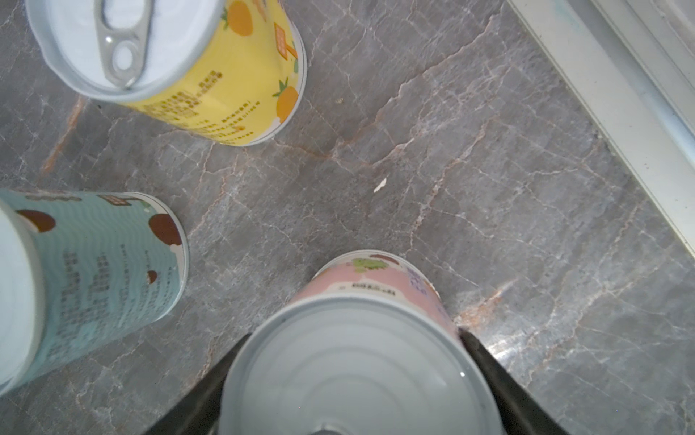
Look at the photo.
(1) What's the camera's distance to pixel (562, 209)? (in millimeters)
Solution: It's roughly 112 mm from the lens.
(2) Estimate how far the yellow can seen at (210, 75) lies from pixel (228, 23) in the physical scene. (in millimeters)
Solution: About 16 mm apart.
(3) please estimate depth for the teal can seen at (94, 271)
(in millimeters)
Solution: Close to 98 mm.
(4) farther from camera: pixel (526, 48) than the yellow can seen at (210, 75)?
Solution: yes
